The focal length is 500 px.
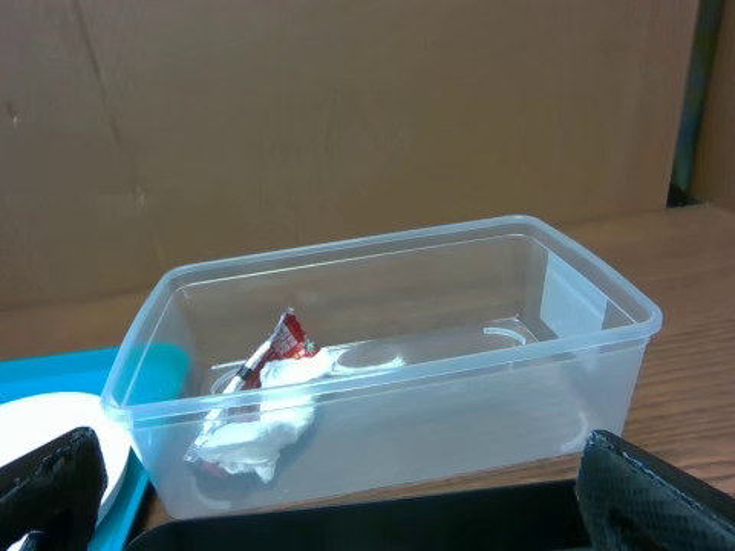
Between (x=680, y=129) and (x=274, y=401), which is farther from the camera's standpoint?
(x=680, y=129)

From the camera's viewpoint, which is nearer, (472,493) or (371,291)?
(472,493)

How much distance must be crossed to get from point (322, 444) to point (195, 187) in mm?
391

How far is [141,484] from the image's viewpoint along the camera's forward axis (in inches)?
12.00

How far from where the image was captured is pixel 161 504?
30.5cm

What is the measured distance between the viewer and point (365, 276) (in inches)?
16.91

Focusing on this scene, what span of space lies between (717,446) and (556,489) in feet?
0.459

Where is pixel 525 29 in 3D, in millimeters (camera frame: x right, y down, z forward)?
(173, -270, 551)

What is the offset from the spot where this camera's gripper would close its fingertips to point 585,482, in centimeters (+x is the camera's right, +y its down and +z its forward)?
(4.7, 0.4, 0.0)

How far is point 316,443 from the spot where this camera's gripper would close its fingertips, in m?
0.194

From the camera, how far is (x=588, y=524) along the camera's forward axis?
0.094 metres

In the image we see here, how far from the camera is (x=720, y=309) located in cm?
44.7

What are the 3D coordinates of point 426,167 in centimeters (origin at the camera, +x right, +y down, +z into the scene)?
(7.0, -13.0, 60.1)

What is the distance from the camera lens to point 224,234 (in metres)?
0.598

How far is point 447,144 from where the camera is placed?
0.593 metres

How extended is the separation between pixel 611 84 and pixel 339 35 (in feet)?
1.065

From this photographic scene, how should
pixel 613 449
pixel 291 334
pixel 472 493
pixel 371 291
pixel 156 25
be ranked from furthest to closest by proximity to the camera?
pixel 156 25, pixel 371 291, pixel 291 334, pixel 472 493, pixel 613 449

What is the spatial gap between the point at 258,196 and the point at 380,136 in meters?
0.160

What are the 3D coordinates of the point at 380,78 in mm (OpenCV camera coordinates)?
(13, -218, 548)

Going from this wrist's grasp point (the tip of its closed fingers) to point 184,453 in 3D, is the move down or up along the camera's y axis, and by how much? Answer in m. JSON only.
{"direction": "down", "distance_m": 0.064}

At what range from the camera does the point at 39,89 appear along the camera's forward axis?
0.496m

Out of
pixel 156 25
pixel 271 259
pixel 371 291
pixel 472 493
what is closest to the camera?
pixel 472 493

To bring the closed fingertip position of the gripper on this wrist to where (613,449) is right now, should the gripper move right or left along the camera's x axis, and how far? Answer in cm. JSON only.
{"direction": "right", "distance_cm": 4.8}

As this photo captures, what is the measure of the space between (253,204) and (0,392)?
0.318m

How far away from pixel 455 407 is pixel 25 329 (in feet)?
1.694

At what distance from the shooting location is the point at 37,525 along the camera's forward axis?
7.3 centimetres

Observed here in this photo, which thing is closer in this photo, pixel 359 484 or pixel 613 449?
pixel 613 449
